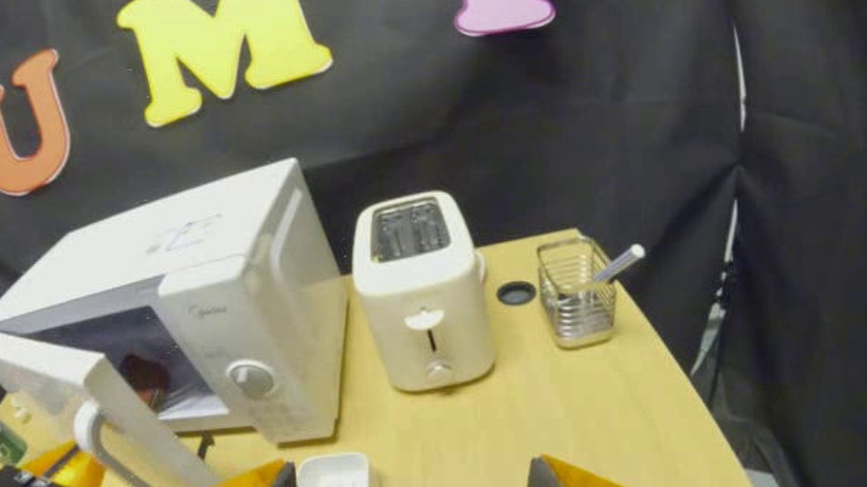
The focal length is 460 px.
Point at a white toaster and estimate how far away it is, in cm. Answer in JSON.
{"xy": [417, 263], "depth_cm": 44.8}
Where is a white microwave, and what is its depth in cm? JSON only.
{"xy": [193, 289], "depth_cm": 34.4}
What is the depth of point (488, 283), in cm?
65.8
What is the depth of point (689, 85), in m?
0.612
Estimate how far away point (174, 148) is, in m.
0.735
